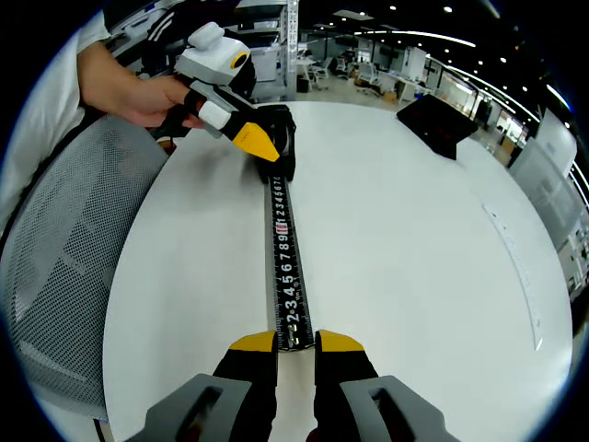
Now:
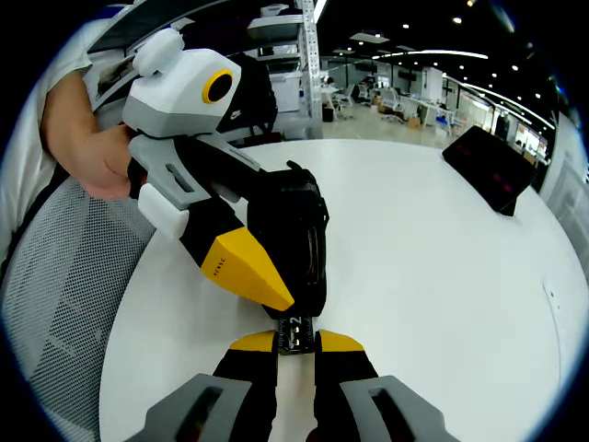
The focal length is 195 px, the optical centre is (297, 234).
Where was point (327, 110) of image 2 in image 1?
[302, 81]
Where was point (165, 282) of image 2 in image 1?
[182, 187]
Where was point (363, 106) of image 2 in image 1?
[340, 78]
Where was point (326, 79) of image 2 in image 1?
[304, 52]
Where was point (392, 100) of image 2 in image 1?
[369, 74]
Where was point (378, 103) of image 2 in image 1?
[355, 76]
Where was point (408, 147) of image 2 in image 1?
[367, 109]
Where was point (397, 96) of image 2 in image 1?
[375, 70]
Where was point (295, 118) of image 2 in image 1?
[271, 87]
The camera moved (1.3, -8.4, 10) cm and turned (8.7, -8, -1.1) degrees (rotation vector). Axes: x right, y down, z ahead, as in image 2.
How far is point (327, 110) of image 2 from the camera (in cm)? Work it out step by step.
In image 1: (302, 81)
Lens distortion: too large to triangulate
Depth by eye ≈ 333.2 cm
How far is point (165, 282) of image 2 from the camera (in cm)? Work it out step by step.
In image 1: (182, 187)
Lens distortion: too large to triangulate
Depth by eye ≈ 17.2 cm
